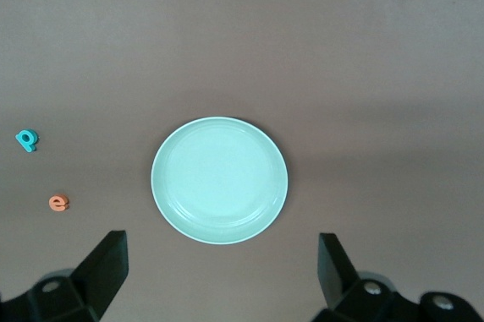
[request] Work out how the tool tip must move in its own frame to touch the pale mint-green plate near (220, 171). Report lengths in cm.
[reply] left by 2.7cm / down by 5.3cm / forward by 32.4cm
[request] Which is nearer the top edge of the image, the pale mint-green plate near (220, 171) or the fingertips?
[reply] the pale mint-green plate near (220, 171)
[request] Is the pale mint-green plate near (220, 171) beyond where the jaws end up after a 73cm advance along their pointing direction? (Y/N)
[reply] N
